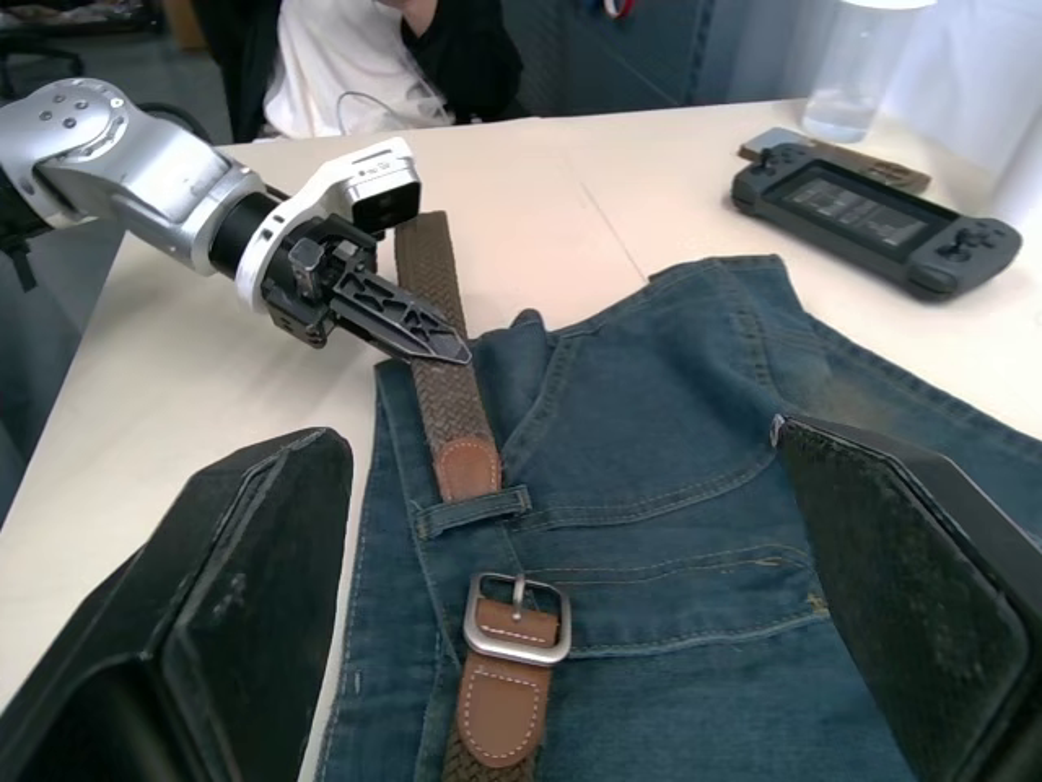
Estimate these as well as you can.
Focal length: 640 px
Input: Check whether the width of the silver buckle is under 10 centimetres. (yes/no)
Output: yes
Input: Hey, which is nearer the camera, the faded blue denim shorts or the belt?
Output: the belt
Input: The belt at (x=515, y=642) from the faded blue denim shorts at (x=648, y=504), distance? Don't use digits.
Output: eleven centimetres
